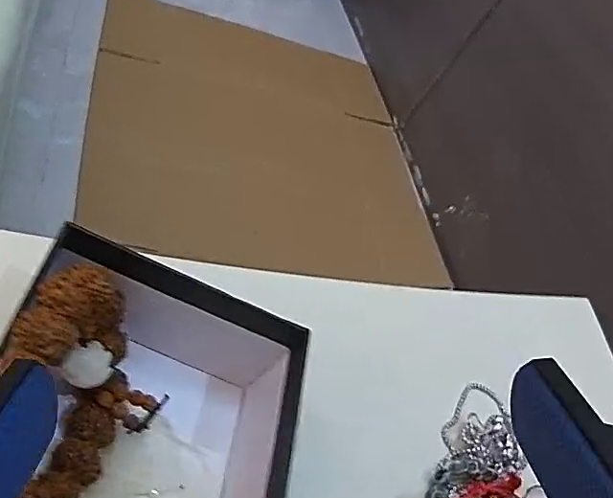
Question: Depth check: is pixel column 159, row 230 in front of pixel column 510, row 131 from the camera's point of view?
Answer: Yes

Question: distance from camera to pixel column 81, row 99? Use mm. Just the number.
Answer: 936

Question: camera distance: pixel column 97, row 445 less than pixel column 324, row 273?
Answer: Yes

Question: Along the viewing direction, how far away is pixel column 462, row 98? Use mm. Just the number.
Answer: 1142

